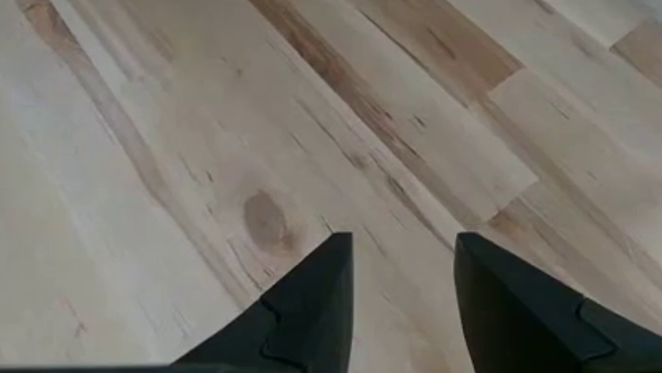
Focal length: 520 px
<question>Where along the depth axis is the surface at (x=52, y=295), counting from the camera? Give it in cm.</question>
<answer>21.8 centimetres.</answer>
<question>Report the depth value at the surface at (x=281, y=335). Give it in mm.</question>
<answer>65 millimetres.</answer>
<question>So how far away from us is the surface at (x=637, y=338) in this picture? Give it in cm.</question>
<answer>6.1 centimetres.</answer>
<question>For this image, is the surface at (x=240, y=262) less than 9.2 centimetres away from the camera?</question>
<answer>No.</answer>
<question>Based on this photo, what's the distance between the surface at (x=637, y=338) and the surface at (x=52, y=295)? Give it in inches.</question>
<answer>8.6 inches.</answer>
